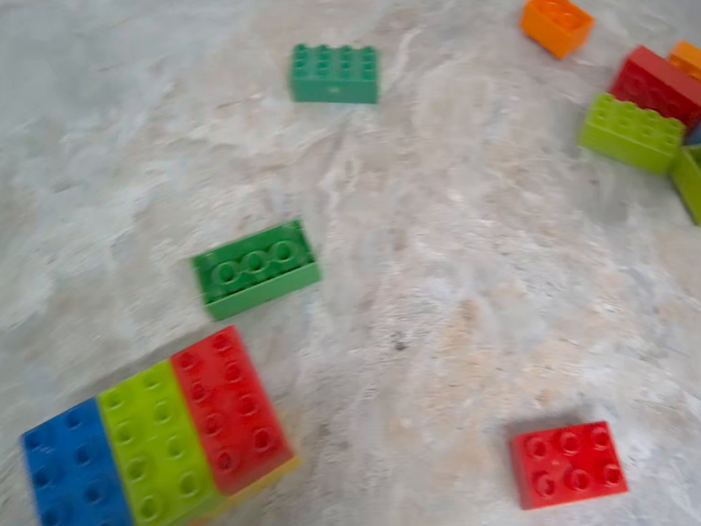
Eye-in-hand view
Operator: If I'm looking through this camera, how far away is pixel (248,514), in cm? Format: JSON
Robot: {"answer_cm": 21.5}
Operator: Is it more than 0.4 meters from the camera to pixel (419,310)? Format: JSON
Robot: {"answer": false}
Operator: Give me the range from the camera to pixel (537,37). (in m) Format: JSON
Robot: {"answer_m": 0.352}
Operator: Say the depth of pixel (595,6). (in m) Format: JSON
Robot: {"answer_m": 0.374}
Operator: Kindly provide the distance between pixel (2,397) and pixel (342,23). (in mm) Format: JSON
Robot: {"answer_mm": 323}
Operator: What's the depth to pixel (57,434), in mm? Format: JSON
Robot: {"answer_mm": 203}
